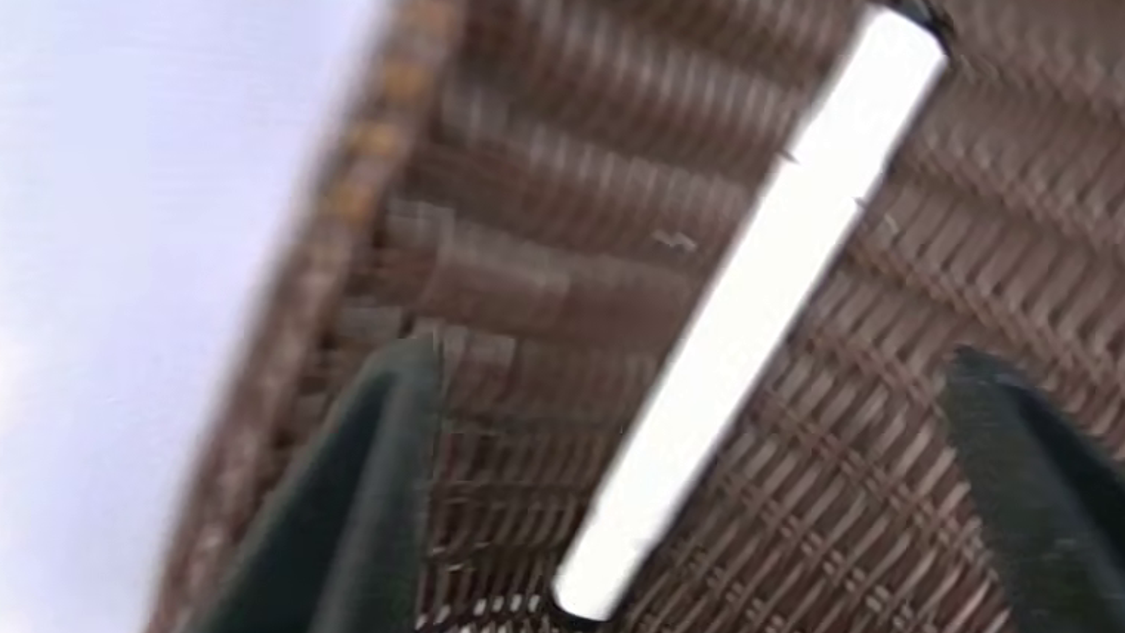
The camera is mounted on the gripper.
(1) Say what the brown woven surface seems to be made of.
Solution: Wicker or rattan
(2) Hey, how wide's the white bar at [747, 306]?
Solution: 0.020 m.
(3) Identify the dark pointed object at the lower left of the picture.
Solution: It is one of the gripper's fingers.
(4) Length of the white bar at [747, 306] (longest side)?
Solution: 0.154 m.
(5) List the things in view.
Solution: A woven brown basket, a long white bar-shaped object, a pale surface and two dark gripper fingers are in view.
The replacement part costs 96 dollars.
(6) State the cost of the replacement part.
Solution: 96 dollars
